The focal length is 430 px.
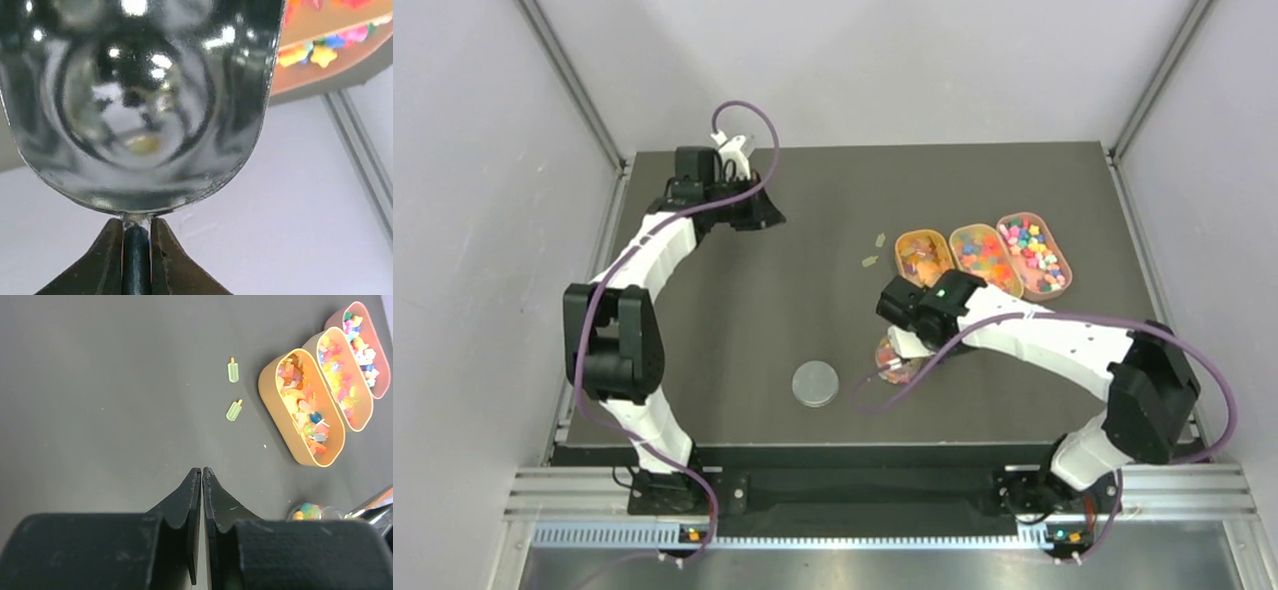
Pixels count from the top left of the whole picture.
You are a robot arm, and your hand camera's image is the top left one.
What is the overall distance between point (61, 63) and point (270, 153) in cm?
59.6

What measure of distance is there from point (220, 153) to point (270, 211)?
0.549 meters

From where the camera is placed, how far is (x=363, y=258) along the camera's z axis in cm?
67.3

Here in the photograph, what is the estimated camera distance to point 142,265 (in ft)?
0.331

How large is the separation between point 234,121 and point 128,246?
0.042m

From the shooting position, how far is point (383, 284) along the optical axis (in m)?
0.670

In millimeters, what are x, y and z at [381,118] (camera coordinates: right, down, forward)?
(292, -45, 715)

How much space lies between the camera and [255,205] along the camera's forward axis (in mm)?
638

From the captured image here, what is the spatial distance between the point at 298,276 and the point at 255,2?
1.919ft

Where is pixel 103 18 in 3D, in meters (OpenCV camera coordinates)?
(-0.021, -0.029, 0.095)

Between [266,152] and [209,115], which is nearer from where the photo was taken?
[209,115]

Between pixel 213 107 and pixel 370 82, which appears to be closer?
pixel 213 107

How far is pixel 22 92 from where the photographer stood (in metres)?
0.098

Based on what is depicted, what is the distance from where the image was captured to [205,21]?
0.098 metres

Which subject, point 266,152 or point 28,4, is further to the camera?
point 266,152

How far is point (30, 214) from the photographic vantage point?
51.7 cm

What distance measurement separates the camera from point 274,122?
698 millimetres

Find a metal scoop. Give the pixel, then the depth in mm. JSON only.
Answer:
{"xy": [133, 62], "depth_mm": 101}
